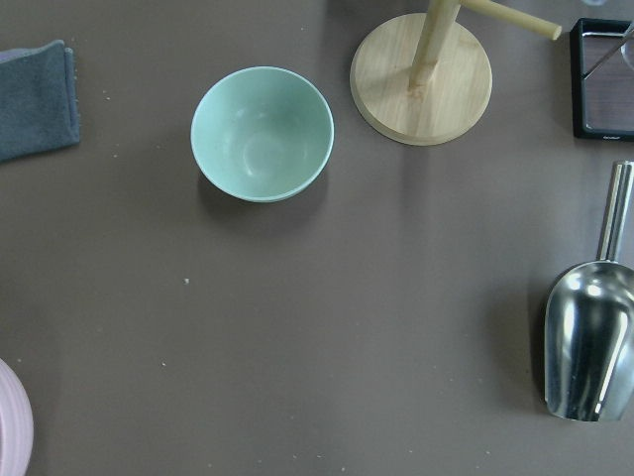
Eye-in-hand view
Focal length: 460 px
range to the spot at pixel (184, 312) = 45.4 cm
the spot at pixel (167, 347) depth estimate = 44.7 cm
depth reading for the spot at pixel (52, 378) = 44.4 cm
the spot at pixel (596, 387) z distance from camera = 40.9 cm
